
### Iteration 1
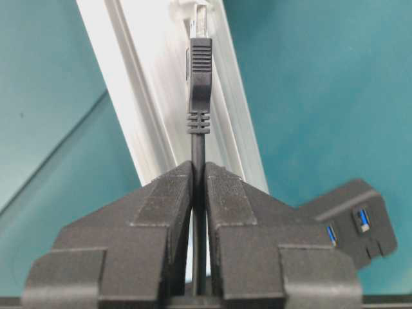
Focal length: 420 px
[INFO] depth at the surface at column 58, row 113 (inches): 8.4
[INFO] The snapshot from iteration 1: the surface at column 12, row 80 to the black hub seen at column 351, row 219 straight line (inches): 7.5

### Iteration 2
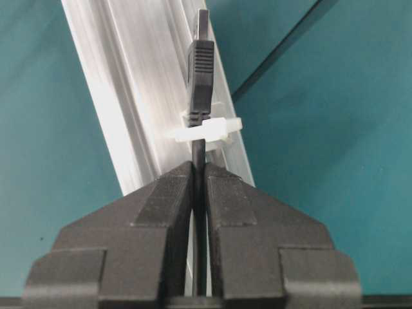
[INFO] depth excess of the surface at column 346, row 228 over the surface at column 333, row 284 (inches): 6.4
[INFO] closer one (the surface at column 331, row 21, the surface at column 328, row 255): surface at column 328, row 255
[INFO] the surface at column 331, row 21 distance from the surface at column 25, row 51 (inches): 6.2
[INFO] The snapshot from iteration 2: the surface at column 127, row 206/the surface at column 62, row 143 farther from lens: surface at column 62, row 143
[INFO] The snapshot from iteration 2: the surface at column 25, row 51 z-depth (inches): 8.0
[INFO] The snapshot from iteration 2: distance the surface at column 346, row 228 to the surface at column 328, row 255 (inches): 6.7
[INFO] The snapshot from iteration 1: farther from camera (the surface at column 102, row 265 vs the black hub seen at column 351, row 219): black hub seen at column 351, row 219
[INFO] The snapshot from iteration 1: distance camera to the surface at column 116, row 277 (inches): 2.8
